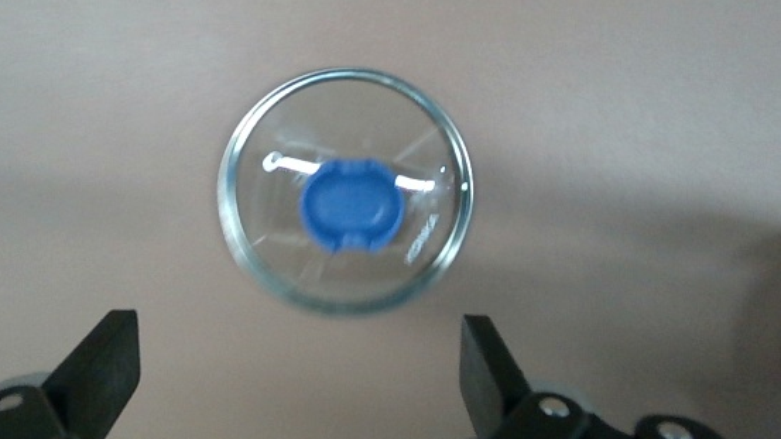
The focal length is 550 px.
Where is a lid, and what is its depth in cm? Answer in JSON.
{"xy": [345, 182], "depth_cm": 33.0}
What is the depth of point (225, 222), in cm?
37.7
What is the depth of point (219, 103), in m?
0.376
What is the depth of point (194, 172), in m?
0.377
